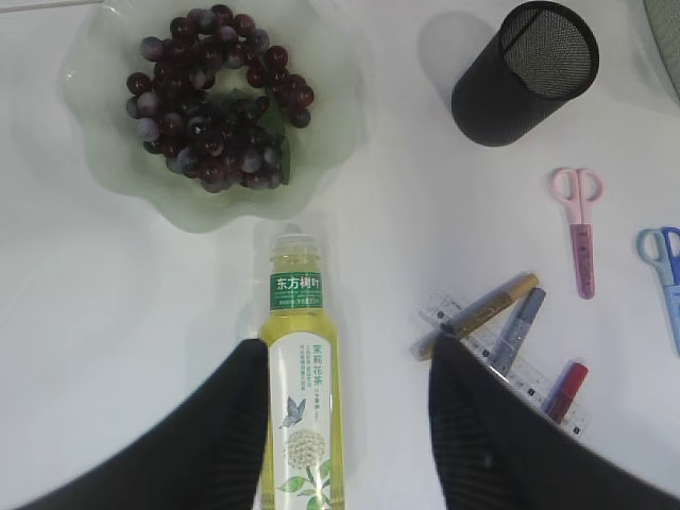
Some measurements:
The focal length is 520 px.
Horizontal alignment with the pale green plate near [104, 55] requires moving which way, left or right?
Left

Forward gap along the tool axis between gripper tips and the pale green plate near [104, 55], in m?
0.322 m

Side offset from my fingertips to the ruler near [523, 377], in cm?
Right 15.2 cm

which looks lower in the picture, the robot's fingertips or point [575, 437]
Point [575, 437]

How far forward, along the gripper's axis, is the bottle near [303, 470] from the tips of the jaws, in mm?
176 mm

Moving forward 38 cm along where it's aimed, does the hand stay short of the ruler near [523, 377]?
No

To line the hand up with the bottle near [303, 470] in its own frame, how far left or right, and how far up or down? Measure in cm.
Left 2.9 cm / down 20.3 cm

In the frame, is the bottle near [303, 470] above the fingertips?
No

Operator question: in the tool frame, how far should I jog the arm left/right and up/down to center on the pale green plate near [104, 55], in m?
Left 0.184 m / up 0.058 m

